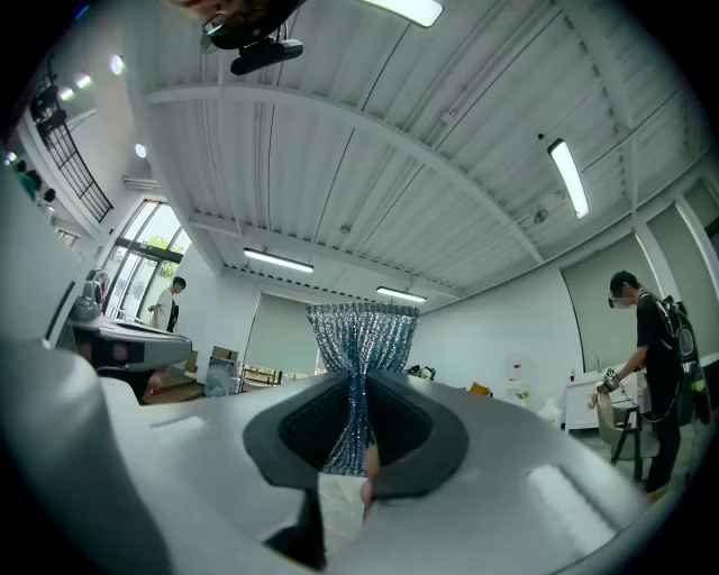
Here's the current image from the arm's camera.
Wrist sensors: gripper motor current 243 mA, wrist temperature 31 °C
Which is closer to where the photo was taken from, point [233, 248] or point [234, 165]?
point [234, 165]
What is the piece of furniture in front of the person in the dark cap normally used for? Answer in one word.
Sitting
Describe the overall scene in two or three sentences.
A fisheye view shows a bright indoor room with pale walls, a ribbed ceiling with beams, and long light fixtures. In the foreground, a shiny silvery-blue piece of material stands up between dark gripper parts. A person in dark clothes and a cap stands by a chair on the right, and another person in a light top is near the tall window on the left.
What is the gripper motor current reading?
The gripper motor current is 243 mA.
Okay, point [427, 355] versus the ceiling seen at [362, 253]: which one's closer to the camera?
the ceiling seen at [362, 253]
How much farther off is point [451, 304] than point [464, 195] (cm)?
238 centimeters
